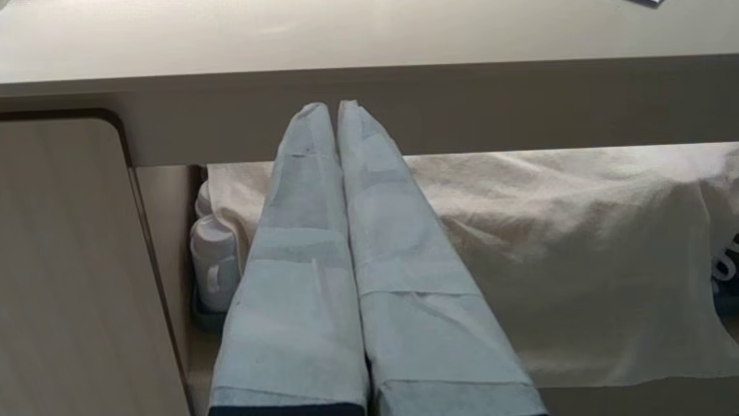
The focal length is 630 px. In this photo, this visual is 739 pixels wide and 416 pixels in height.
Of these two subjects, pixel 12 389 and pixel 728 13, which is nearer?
pixel 728 13

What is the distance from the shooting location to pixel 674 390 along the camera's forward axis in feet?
3.23

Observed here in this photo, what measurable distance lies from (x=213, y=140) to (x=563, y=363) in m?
0.61

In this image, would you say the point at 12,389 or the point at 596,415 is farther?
the point at 596,415

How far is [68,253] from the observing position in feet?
2.06

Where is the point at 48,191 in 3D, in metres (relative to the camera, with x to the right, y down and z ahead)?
(-0.306, -0.014, 0.565)

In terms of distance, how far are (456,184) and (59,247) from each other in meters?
0.52

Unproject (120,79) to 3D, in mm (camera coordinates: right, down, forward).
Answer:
(-212, -109, 505)

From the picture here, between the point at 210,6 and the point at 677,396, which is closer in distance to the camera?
the point at 210,6

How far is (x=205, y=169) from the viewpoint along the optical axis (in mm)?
908

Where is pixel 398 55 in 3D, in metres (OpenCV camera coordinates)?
(0.023, -0.132, 0.545)

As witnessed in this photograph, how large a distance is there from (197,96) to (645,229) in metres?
0.63

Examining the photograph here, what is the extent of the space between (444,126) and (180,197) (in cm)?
39.9

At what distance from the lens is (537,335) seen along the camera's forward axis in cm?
93.3

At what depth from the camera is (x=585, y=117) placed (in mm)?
602

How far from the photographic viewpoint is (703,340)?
0.94m

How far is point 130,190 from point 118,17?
0.568 feet

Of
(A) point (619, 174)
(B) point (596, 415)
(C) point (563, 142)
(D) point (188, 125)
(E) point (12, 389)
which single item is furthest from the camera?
(B) point (596, 415)

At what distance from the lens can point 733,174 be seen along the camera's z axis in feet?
3.01

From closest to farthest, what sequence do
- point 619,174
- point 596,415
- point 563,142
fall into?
point 563,142, point 619,174, point 596,415

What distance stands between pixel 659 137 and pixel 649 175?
0.28 meters

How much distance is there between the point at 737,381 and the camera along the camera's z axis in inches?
39.13

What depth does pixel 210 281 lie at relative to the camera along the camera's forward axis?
0.83 meters
